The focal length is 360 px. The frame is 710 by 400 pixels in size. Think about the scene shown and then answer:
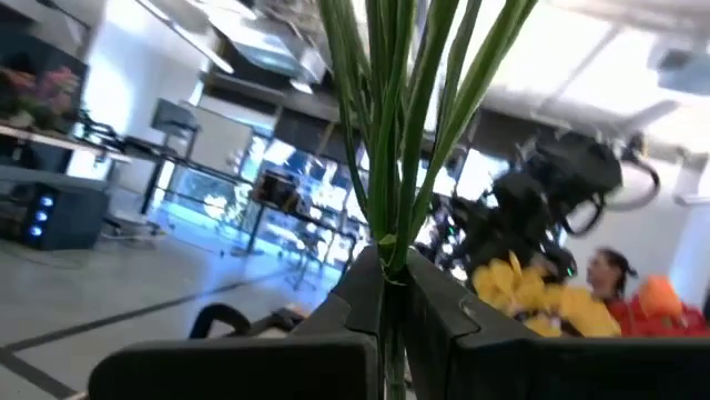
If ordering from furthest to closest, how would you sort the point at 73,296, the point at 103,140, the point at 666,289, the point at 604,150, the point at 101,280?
1. the point at 103,140
2. the point at 101,280
3. the point at 73,296
4. the point at 604,150
5. the point at 666,289

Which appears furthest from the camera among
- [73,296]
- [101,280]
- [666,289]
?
[101,280]

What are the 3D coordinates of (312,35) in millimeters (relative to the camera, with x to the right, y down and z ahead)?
(-533, -1935, 4122)

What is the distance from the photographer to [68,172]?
291.1 cm

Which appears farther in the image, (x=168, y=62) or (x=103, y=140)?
(x=168, y=62)

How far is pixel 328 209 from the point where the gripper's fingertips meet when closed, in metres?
4.31

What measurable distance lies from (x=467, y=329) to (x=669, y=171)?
183.58 inches

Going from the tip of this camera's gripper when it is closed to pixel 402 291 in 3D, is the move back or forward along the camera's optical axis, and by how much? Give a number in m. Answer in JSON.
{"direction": "back", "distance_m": 0.020}

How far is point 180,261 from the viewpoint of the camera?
11.132 ft

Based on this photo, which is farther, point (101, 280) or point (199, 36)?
point (199, 36)

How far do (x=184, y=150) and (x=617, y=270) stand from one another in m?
3.81

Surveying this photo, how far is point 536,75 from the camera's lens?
11.440 ft

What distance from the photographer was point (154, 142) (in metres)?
3.71

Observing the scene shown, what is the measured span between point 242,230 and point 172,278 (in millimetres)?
1614

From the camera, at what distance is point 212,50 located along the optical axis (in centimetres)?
453.5

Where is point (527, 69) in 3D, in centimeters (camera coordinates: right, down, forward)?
(164.0, -129.8, 346.5)

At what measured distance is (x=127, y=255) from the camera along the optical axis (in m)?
3.09

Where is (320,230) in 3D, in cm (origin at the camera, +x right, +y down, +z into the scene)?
(-47.2, 33.2, 441.8)

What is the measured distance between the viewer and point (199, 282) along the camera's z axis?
10.015 ft

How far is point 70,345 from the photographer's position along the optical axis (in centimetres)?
173.2

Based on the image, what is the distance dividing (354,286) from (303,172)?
4504 mm

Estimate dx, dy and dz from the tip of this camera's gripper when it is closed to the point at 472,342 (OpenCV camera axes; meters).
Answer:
(0.007, 0.002, -0.055)

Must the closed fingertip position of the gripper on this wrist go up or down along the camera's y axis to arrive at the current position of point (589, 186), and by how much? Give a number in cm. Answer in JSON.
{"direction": "up", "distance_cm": 4.0}

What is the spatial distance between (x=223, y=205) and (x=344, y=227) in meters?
1.61

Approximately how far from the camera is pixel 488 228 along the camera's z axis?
48.9 centimetres

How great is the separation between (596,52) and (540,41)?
443mm

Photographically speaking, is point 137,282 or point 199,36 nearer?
point 137,282
